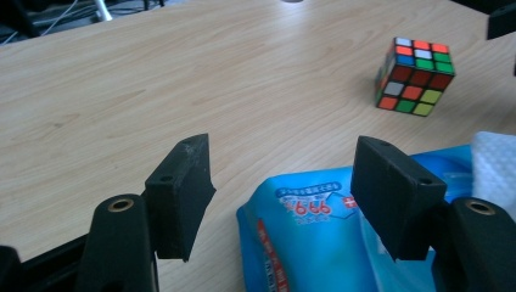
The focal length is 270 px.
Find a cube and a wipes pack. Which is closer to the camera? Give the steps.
Cube: pixel (416, 73), depth ≈ 25.6 cm
Wipes pack: pixel (314, 251), depth ≈ 12.7 cm
Comparison: 12.7 < 25.6
Closer: wipes pack
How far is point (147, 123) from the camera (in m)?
0.274
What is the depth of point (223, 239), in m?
0.200
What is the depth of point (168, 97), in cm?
30.0
